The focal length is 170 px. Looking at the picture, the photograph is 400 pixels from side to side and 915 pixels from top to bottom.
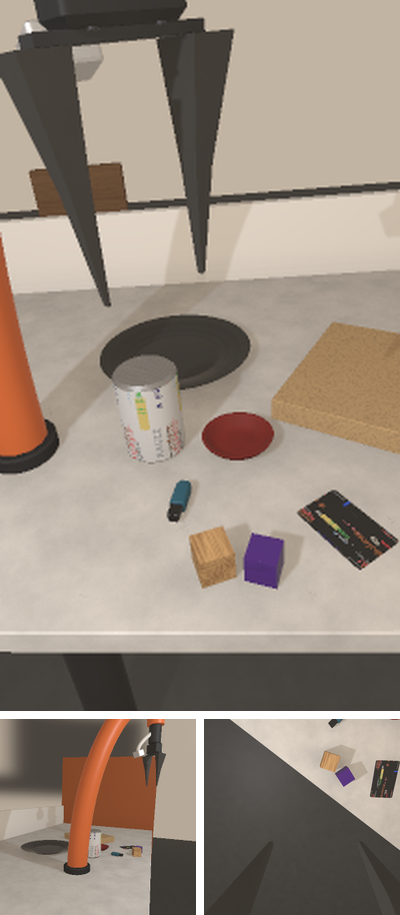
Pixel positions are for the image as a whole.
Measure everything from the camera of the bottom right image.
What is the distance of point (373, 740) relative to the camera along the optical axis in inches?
14.40

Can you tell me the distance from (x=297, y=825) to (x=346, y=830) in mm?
374

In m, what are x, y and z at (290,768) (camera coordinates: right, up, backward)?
(-0.077, 0.324, -1.167)

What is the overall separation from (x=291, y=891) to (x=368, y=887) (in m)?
0.702

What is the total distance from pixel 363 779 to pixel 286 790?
2.855ft

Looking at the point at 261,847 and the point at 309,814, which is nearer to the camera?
the point at 309,814

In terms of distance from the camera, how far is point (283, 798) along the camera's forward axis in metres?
1.254

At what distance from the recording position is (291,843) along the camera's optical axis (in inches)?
54.99

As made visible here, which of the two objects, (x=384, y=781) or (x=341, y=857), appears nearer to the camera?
(x=384, y=781)

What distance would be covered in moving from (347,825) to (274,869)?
721 millimetres

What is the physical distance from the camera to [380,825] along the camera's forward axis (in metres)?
0.443

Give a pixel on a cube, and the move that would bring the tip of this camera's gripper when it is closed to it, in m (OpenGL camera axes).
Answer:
(329, 761), offset (0.048, 0.133, -0.233)

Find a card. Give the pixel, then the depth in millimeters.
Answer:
[384,778], 395 millimeters

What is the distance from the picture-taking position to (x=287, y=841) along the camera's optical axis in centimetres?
139.1

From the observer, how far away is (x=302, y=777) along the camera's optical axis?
3.891ft

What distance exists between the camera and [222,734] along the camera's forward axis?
3.658 feet

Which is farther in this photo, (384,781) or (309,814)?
(309,814)

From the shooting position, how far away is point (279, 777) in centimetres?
119.7

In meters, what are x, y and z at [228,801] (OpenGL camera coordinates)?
(-0.528, 0.107, -1.290)
